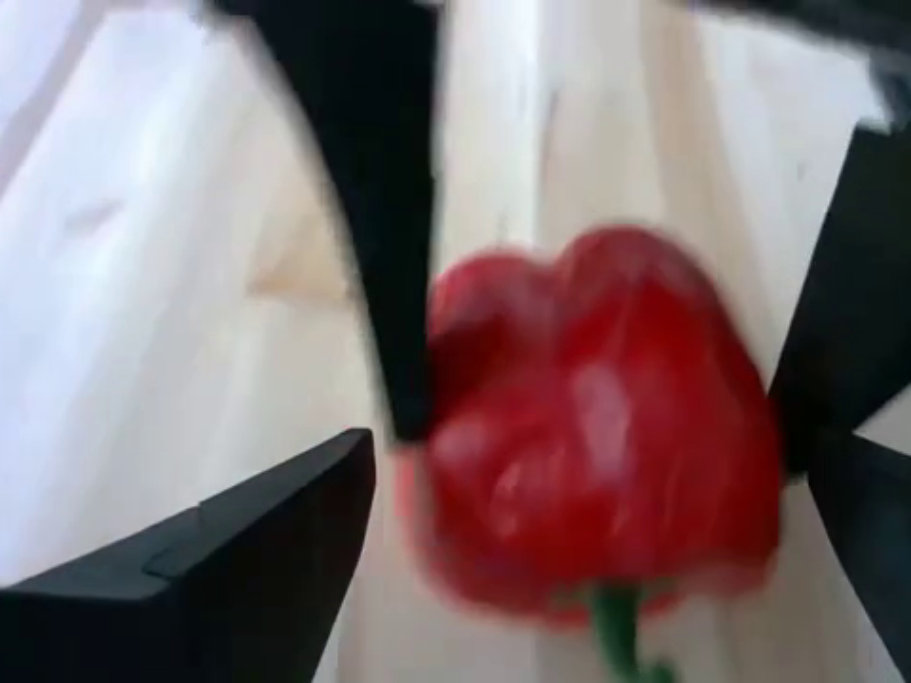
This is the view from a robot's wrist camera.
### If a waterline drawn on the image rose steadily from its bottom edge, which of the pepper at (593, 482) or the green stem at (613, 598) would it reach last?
the pepper

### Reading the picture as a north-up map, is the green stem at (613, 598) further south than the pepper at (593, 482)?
yes

